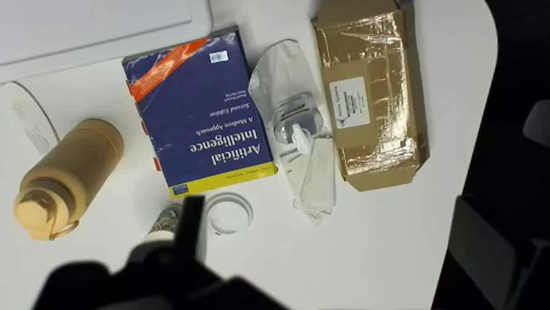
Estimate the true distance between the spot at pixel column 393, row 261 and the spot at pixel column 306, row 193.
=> 9.2 inches
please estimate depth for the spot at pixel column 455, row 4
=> 28.4 inches
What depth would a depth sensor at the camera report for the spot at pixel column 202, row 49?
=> 26.6 inches
